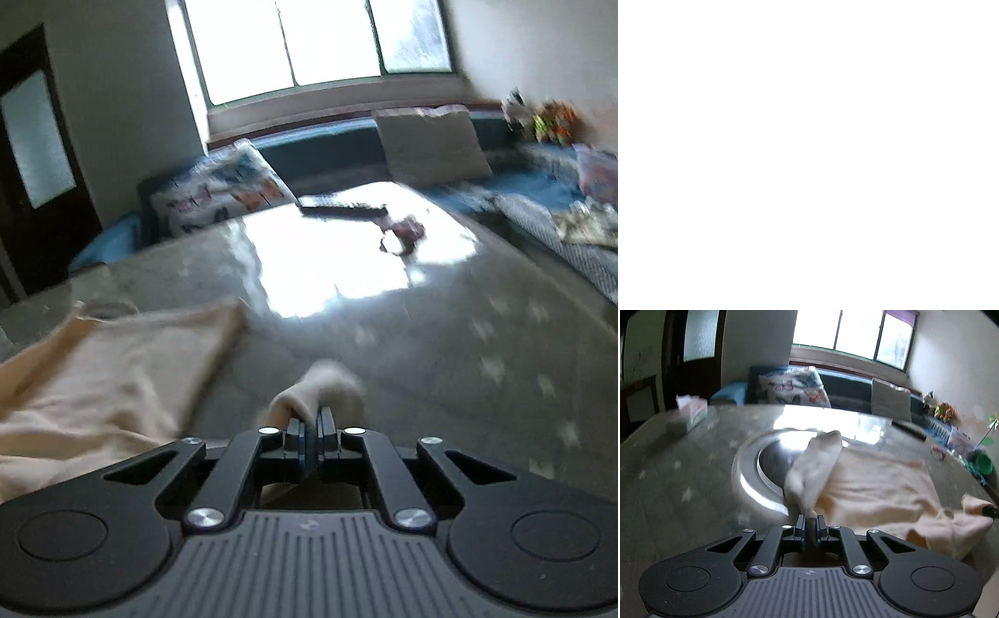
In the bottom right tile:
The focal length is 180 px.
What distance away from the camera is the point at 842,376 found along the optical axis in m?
1.725

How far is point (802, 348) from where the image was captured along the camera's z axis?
6.541 feet

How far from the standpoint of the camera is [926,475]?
1.188 feet

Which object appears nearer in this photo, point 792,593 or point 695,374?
point 792,593

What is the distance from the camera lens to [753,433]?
1.338ft

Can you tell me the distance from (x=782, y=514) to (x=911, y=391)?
2.939 meters

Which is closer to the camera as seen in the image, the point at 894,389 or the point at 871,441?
the point at 871,441

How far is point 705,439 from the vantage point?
35.8 cm

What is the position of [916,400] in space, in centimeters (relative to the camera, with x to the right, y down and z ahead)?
(143.0, -104.0, 190.6)

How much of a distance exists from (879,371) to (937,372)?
95.8 cm

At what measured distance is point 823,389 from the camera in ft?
5.228

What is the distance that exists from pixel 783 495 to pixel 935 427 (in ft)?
7.723

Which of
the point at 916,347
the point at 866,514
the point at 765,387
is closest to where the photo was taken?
the point at 866,514

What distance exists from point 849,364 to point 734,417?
2.449m

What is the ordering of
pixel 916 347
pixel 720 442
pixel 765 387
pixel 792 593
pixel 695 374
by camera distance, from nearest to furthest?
pixel 792 593 → pixel 720 442 → pixel 765 387 → pixel 695 374 → pixel 916 347

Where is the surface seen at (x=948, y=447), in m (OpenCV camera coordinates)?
(1.517, -0.323, 1.493)

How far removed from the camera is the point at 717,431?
393 millimetres

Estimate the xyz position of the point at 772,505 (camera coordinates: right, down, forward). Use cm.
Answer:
(-5.6, 4.2, 24.9)

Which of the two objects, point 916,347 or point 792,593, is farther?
point 916,347

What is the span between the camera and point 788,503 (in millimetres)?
252

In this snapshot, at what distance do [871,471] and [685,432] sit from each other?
462 millimetres

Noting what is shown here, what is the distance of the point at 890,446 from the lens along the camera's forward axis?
477 mm

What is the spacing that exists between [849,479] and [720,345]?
2083mm
